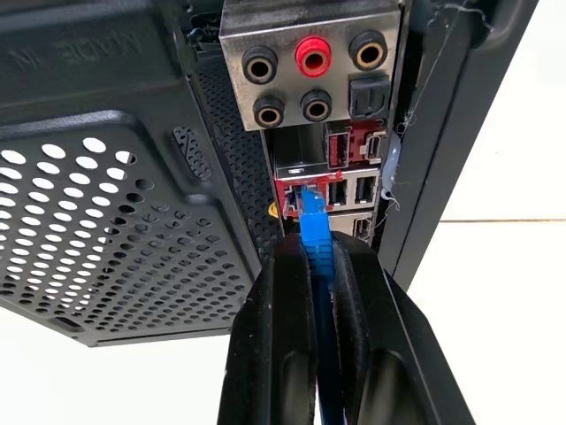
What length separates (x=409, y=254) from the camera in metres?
0.150

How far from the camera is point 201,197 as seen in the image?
0.362 feet

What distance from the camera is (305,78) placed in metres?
0.086

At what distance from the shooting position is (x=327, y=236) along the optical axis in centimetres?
9.7

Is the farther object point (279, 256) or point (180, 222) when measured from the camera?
point (180, 222)

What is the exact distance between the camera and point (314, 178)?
11.0cm

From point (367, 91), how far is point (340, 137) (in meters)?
0.017

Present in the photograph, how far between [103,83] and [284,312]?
0.063m

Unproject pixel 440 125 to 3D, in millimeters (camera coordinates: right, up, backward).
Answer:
(45, 24, -96)

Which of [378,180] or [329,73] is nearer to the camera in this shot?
[329,73]

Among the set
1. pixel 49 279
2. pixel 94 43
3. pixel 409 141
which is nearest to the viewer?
pixel 94 43

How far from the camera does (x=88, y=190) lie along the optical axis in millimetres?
104

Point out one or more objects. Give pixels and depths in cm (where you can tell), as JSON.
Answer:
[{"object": "blue ethernet cable", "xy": [313, 232]}, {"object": "port", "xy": [300, 184], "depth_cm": 11.3}]

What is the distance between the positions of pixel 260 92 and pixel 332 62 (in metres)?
0.019

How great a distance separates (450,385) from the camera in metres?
0.056

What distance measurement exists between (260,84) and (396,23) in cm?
3.3

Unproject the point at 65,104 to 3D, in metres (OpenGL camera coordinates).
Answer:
(-0.049, 0.025, -0.080)

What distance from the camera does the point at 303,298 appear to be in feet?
0.214
